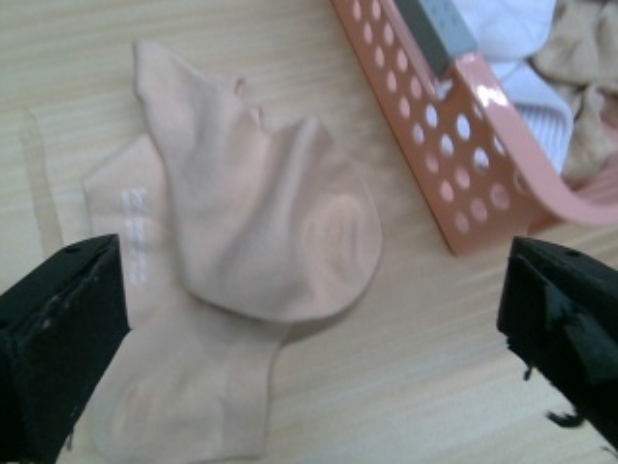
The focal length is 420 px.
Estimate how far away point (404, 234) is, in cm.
20.7
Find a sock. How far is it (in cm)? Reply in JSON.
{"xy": [279, 232], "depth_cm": 20.3}
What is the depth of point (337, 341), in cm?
19.0
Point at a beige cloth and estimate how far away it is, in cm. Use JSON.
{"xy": [603, 58], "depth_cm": 21.7}
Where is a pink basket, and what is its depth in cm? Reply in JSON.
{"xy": [497, 194], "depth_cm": 15.6}
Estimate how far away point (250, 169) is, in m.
0.211
